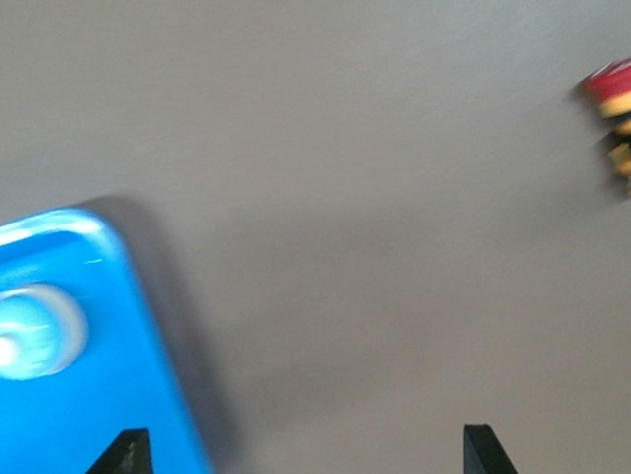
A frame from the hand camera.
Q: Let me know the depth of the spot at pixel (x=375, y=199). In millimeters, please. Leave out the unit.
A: 341
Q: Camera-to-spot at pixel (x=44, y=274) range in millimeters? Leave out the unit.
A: 373
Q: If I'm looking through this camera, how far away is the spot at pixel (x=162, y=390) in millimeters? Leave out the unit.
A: 348
